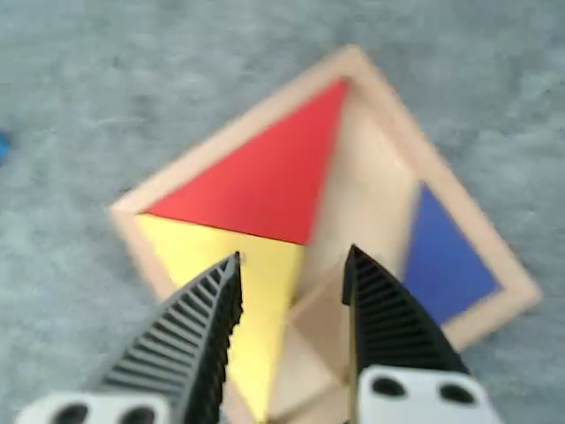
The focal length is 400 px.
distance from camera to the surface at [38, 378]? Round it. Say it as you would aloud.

seventeen centimetres

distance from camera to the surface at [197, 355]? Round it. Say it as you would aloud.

nine centimetres

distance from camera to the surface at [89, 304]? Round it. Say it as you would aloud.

seventeen centimetres

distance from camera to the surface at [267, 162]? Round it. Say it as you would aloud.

sixteen centimetres

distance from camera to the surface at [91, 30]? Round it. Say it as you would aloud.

eighteen centimetres

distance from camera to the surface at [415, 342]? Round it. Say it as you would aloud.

nine centimetres

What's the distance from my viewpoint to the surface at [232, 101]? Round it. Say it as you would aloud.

sixteen centimetres

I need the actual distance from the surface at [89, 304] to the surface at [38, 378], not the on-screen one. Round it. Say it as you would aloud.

four centimetres

